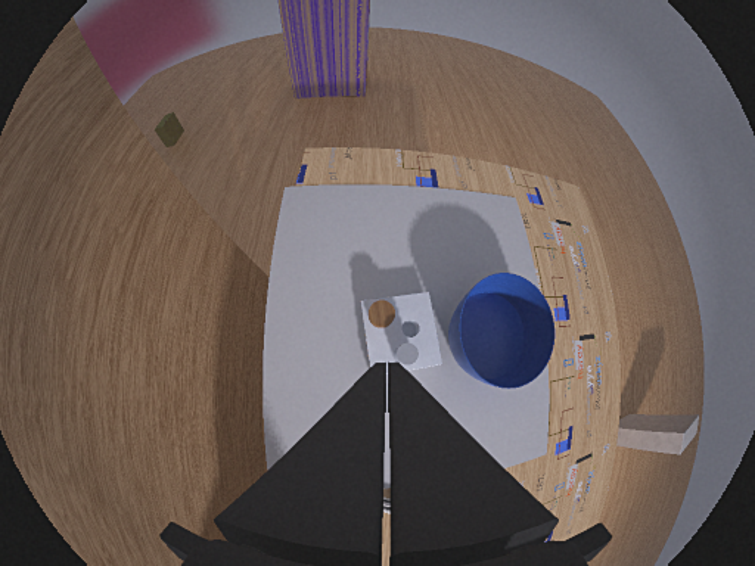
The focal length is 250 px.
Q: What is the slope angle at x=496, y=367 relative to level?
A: 1°.
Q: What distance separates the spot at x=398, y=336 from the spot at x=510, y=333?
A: 16.4 centimetres.
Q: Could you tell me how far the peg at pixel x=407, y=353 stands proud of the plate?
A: 3.1 centimetres.
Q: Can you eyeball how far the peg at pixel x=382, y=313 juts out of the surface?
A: 1.5 centimetres.
